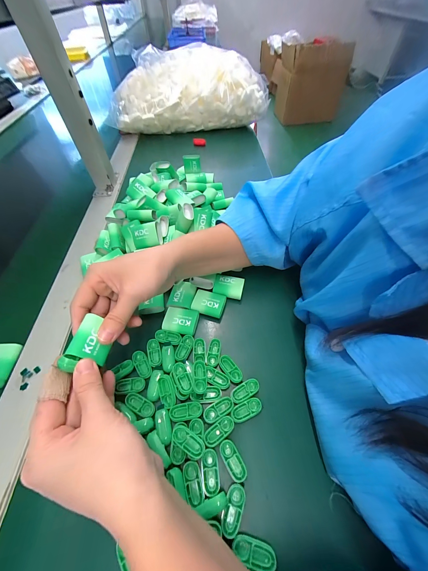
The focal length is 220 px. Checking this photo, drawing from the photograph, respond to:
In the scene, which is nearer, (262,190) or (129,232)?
(262,190)

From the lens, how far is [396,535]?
15.2 cm

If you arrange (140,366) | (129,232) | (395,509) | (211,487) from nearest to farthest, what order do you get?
(395,509) → (211,487) → (140,366) → (129,232)

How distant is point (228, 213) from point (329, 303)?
16.9 cm

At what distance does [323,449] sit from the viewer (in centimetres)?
20.4

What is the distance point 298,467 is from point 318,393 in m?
0.07

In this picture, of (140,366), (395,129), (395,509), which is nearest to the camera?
(395,509)

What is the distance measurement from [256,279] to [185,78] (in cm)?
60.9

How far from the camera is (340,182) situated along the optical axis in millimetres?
219

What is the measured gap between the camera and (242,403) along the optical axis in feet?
0.79

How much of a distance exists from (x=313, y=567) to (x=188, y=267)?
280mm

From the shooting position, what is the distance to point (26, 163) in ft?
2.96

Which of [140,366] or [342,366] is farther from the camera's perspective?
[140,366]

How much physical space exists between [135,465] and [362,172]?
0.29 meters

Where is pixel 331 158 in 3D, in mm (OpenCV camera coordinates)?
(123, -133, 235)

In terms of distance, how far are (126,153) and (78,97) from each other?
26.0 centimetres

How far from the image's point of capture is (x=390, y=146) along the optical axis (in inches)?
7.26

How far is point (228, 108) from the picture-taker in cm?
62.9

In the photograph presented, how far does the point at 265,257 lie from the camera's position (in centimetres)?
30.9

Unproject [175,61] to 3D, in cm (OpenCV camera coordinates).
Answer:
(-10.4, -60.0, 60.0)

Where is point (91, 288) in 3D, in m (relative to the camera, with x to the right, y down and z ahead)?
(-0.120, 0.003, 0.220)

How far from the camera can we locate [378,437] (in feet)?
0.56

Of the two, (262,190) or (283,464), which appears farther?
(262,190)
